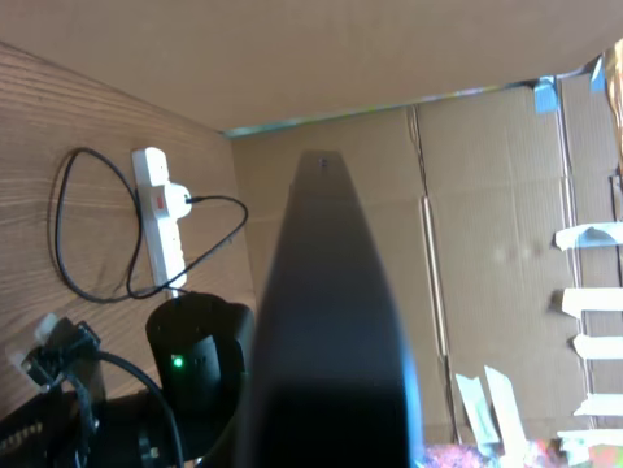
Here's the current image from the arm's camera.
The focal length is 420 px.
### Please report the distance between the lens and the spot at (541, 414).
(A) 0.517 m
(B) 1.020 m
B

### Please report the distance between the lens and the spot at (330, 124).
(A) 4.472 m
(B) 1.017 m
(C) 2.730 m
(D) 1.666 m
B

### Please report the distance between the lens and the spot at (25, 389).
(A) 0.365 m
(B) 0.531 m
A

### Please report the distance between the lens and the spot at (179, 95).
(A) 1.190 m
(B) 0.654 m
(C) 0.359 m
B

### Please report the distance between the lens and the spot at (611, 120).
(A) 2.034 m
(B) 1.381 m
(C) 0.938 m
C

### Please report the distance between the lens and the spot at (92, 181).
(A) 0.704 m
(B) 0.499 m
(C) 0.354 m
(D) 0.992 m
B

